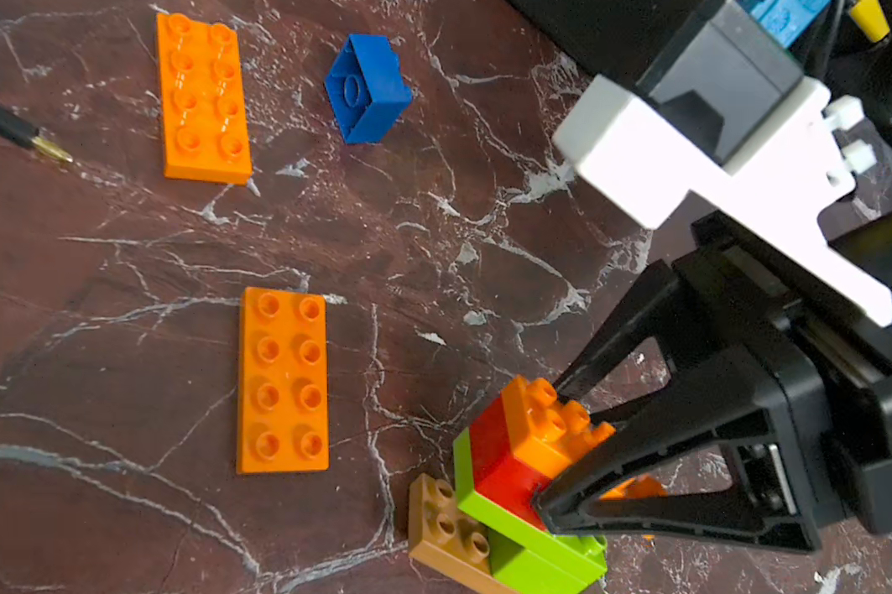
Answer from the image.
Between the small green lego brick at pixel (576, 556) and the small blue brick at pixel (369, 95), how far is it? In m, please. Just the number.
0.165
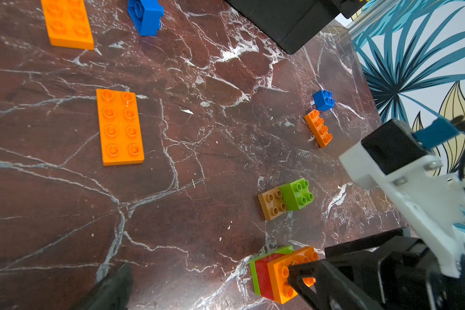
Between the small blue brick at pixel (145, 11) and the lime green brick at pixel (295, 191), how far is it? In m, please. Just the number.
0.248
